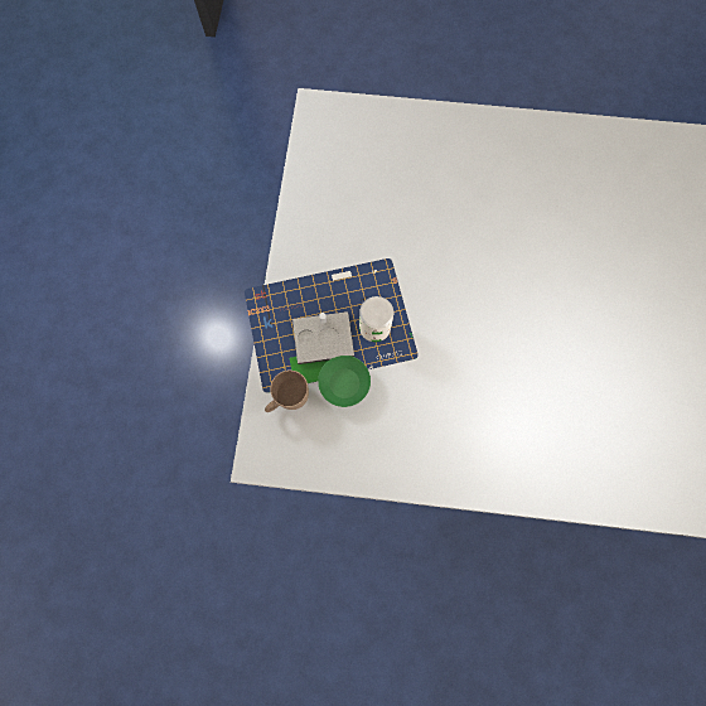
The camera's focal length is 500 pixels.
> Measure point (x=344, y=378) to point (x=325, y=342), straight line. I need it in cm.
Around 10 cm.
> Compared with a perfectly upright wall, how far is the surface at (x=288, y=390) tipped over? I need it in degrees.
Around 89°.
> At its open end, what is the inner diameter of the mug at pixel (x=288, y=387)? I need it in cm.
Around 8 cm.
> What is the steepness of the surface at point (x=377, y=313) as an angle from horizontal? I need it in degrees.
Around 0°.
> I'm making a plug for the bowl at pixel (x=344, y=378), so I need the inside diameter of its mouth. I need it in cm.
Around 12 cm.
